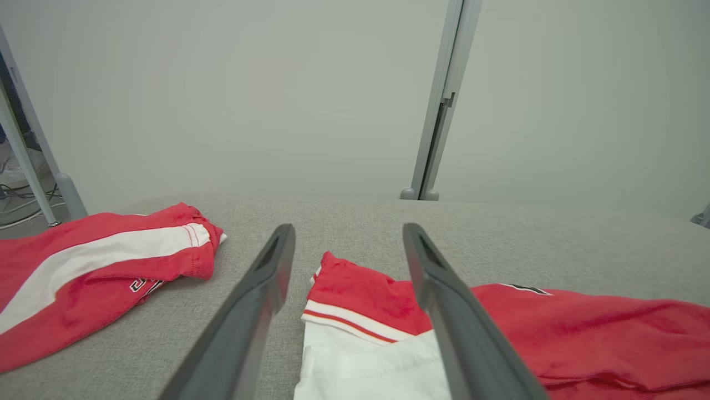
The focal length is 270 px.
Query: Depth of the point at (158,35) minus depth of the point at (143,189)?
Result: Around -18.3cm, I think.
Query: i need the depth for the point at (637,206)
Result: 86.9cm or so.
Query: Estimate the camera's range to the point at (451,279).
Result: Close to 7.8cm.
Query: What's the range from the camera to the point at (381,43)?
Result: 60.4cm.
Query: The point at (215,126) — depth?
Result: The point at (215,126) sits about 67.5cm away.
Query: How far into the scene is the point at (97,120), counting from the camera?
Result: Depth: 64.3cm.
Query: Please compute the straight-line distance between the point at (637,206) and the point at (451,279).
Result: They're about 120.7cm apart.
